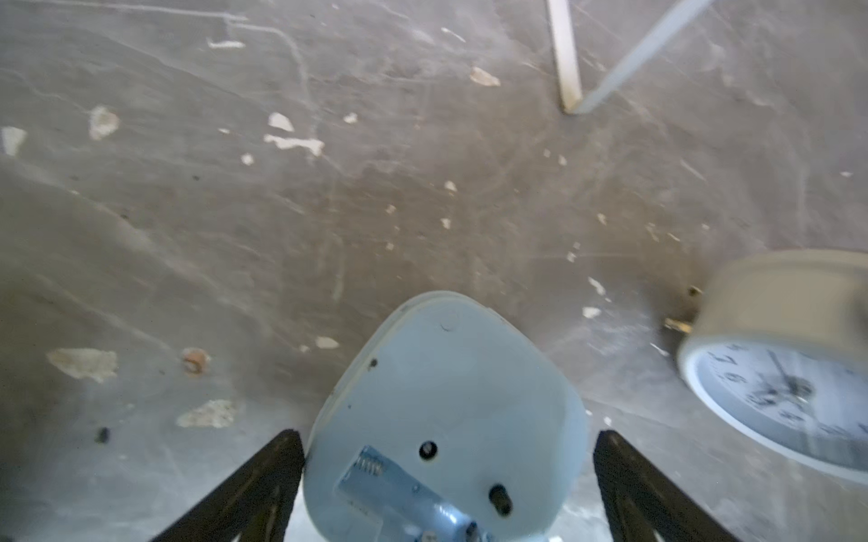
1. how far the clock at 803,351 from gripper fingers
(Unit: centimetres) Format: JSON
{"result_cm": 13.2}
